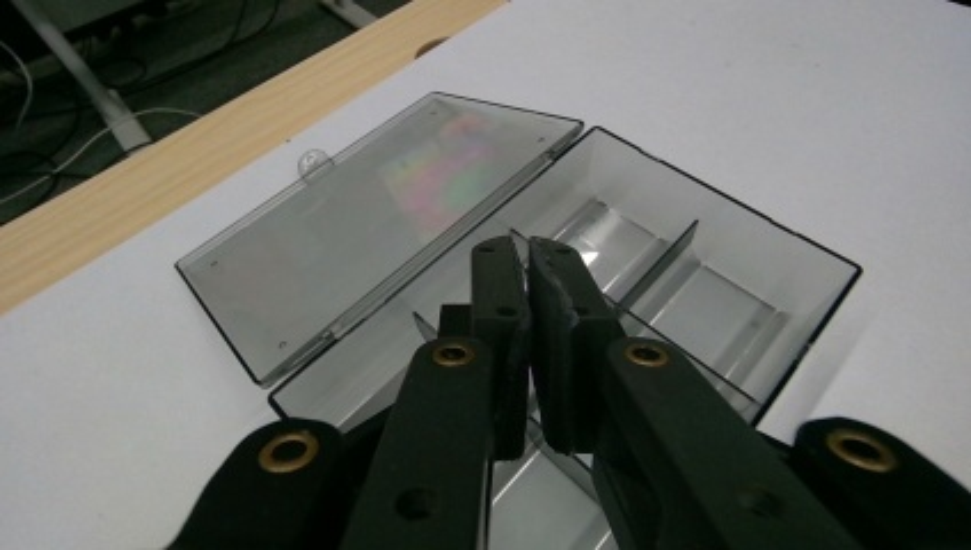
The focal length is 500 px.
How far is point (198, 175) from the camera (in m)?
0.33
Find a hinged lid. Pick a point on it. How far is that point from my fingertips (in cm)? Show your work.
Where the fingertips would meet: pixel (528, 308), depth ≈ 11.4 cm
Hinged lid: pixel (379, 216), depth ≈ 26.4 cm
Ahead = object depth - fingertip depth = 26.4 - 11.4 = 15.0 cm
Right of the fingertips ≈ -6.6 cm
Down from the fingertips ≈ -3.9 cm
Distance = √(ahead² + right² + down²) = √(15.0² + (-6.6)² + (-3.9)²) = 16.8 cm
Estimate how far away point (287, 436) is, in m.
0.06
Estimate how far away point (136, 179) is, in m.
0.33
